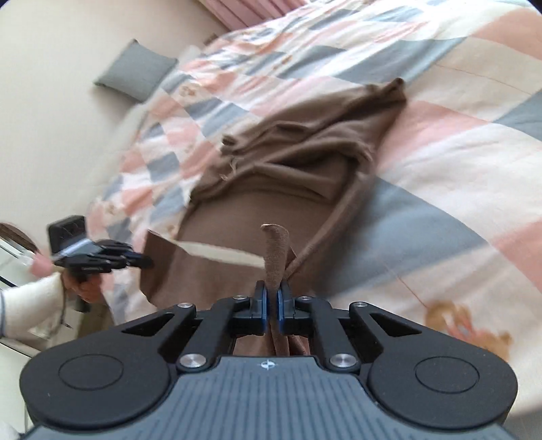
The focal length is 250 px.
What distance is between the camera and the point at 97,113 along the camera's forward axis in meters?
1.179

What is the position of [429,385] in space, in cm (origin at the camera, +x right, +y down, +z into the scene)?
(3.7, 3.6, 4.2)

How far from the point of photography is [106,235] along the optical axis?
2.464 feet

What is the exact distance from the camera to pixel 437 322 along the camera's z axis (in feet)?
0.416

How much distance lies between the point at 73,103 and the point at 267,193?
63.68 inches

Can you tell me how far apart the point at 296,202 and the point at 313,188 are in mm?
27

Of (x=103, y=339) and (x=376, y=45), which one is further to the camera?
(x=376, y=45)

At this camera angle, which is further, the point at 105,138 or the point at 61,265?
the point at 105,138

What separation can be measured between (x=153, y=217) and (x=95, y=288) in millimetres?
259

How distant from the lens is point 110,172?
1.137 meters

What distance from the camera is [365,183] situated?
21.5 centimetres

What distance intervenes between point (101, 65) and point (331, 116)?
1730 millimetres

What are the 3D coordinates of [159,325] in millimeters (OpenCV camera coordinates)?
(-38, 32, 76)

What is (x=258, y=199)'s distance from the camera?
0.313 meters

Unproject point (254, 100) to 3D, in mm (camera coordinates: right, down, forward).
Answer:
(-40, -321, 565)

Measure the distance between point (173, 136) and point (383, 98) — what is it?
30.80 inches

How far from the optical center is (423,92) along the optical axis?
228 mm

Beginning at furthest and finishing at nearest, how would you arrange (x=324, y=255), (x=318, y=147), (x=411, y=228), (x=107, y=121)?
(x=107, y=121), (x=318, y=147), (x=324, y=255), (x=411, y=228)

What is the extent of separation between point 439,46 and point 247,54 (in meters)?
0.862

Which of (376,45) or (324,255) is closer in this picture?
(324,255)

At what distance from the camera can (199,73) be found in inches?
34.88

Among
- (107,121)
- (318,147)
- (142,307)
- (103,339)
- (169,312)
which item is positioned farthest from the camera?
(107,121)

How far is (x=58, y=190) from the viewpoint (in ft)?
3.593
